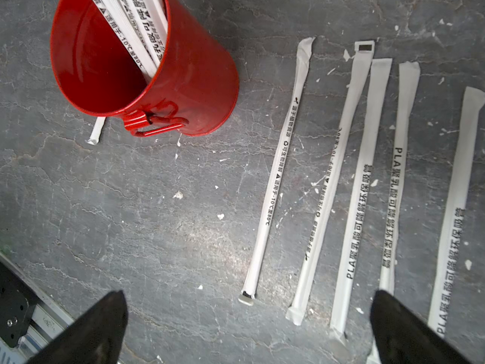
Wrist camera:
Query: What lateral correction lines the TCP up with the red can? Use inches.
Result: I need to move sideways to line up with the red can, and the move is 2 in to the left.
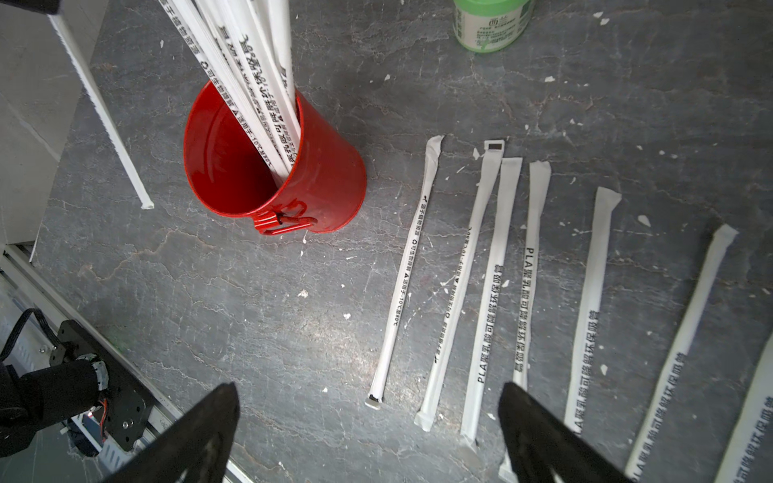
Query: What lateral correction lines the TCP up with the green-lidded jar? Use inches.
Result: I need to move sideways to line up with the green-lidded jar, and the move is 3 in to the right.
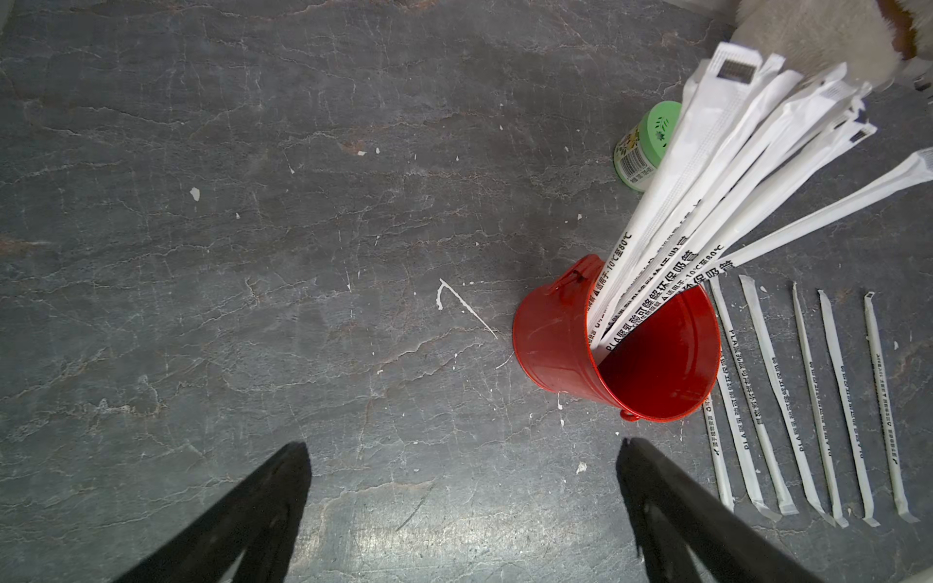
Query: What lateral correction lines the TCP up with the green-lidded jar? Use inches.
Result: I need to move sideways to line up with the green-lidded jar, and the move is 7 in to the right.
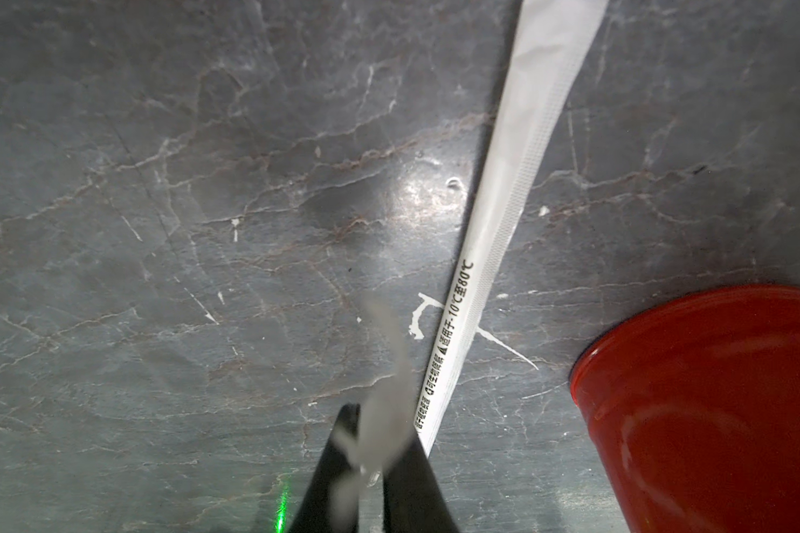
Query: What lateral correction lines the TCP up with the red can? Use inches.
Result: I need to move sideways to line up with the red can, and the move is 4 in to the right.
